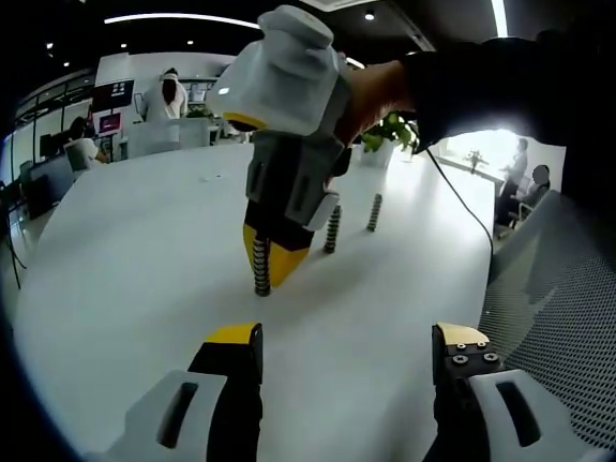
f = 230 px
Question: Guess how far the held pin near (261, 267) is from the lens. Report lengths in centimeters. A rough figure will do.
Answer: About 19 centimeters from the camera.

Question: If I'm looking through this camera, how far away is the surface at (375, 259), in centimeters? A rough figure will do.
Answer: I'd estimate 28 centimeters.

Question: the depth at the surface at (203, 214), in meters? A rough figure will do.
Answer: Estimated at 0.34 meters.

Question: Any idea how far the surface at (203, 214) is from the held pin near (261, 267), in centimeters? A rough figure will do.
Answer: Straight line: 21 centimeters.

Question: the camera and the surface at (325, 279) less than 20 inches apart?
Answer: yes

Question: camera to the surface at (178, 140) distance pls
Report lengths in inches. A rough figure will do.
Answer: It's about 36 inches away.

